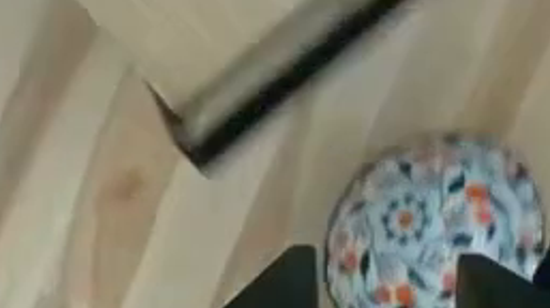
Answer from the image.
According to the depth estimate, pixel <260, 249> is forty centimetres from the camera.
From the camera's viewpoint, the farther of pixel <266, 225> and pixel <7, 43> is pixel <266, 225>.
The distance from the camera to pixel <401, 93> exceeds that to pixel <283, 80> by twenty centimetres.
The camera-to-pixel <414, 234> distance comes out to thirty-nine centimetres.
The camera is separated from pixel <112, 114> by thirty-seven centimetres.
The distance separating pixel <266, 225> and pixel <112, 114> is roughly eleven centimetres.
